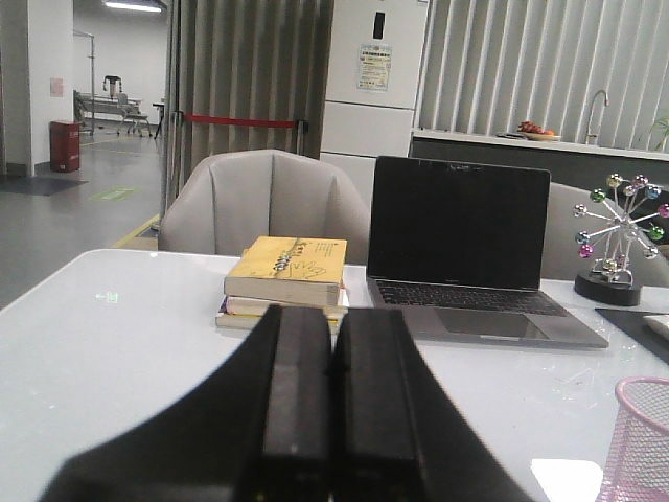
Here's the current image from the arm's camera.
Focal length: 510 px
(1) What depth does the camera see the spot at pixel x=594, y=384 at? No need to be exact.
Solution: 58 cm
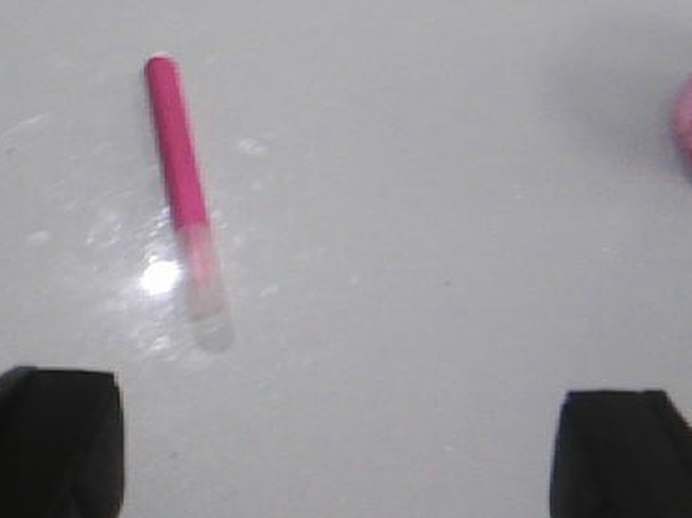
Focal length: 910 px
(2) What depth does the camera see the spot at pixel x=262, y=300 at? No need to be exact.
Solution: 36 cm
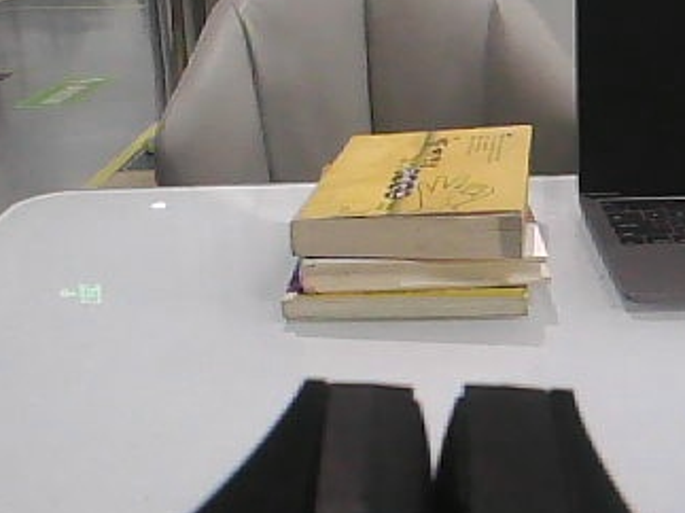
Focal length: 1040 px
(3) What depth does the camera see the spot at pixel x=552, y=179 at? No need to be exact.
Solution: 90 cm
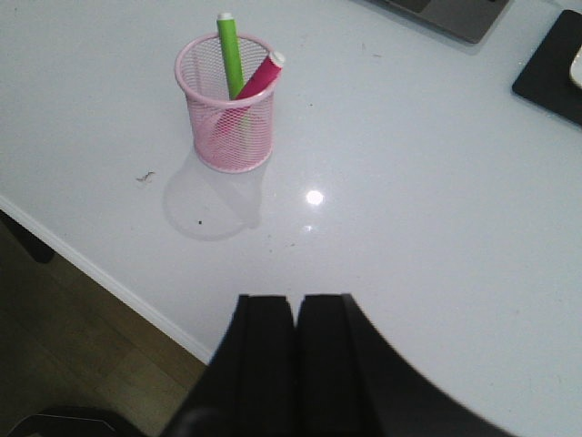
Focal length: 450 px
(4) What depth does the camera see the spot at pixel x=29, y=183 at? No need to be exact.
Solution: 43 cm
